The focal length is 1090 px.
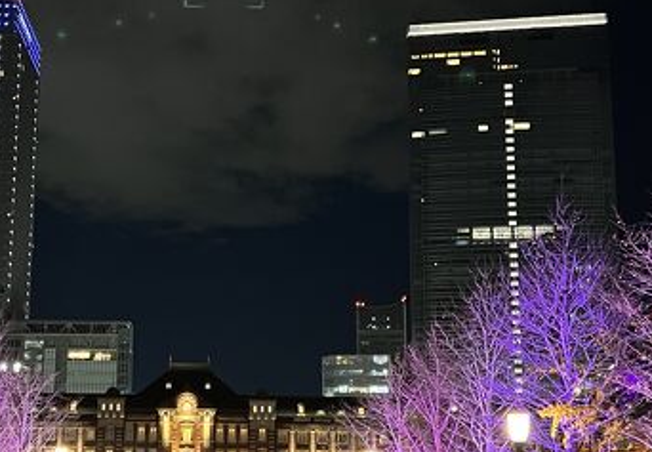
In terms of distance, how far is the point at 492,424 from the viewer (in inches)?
1707

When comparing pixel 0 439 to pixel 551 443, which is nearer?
pixel 551 443

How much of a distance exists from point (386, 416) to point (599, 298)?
2913 centimetres

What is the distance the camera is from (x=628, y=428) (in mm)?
33532

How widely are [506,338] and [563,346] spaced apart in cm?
913

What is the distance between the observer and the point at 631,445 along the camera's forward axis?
39985mm

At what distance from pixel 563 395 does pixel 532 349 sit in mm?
7702

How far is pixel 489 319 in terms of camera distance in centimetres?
4275

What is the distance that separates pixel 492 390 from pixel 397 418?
745 inches

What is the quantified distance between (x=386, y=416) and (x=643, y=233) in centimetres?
3519

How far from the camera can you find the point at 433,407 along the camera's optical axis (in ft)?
168

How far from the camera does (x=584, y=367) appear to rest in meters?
34.7

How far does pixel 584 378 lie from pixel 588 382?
327 cm

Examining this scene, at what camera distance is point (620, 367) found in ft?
110

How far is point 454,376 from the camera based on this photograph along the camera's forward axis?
54433mm

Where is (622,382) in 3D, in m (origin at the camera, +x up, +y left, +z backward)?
(-4.21, -7.92, -30.18)

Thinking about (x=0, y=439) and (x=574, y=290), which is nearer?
(x=574, y=290)

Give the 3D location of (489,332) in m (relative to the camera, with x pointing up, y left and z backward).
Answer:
(-3.99, -6.03, -41.43)

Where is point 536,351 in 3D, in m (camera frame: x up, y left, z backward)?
(-4.19, -6.95, -37.06)

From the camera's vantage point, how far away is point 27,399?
55844 millimetres
